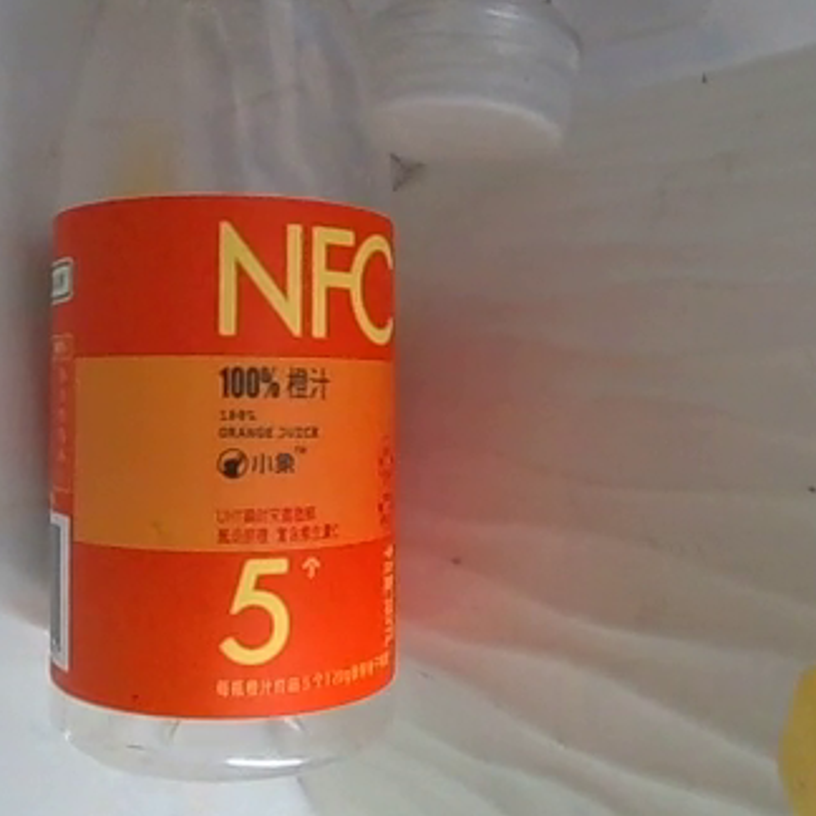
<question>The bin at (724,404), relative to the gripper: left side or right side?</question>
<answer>Right!</answer>
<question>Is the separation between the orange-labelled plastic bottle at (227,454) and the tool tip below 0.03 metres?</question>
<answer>nope</answer>
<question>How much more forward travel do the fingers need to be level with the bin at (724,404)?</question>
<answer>Something like 57 millimetres.</answer>
